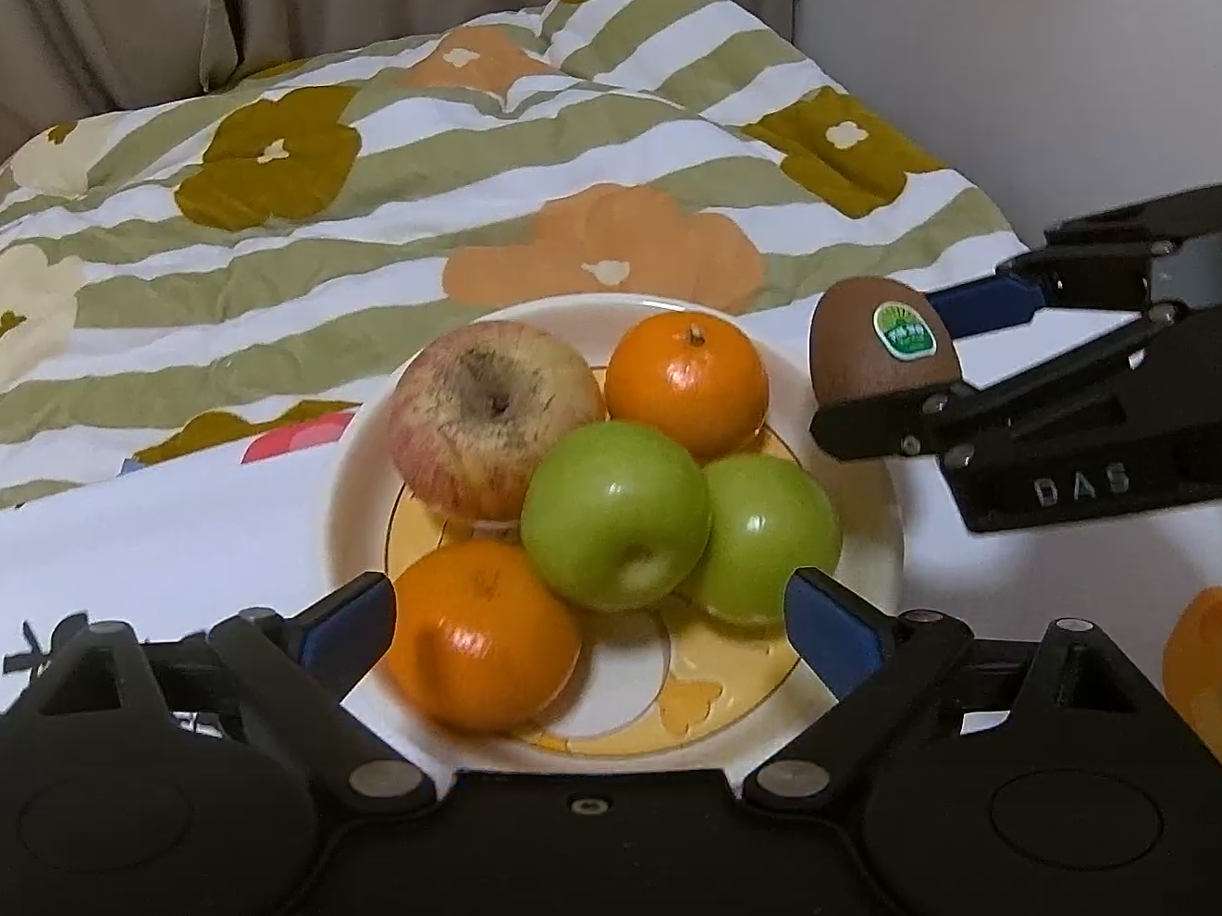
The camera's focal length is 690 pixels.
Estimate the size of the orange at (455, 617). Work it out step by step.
Physical size: about 5.8 cm
Endpoints: (412, 563), (537, 717)
Size in the image = sqrt((537 - 412)^2 + (717 - 563)^2) = 198 px
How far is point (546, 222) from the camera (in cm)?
65.8
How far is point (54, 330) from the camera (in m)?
0.581
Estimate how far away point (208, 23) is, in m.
0.792
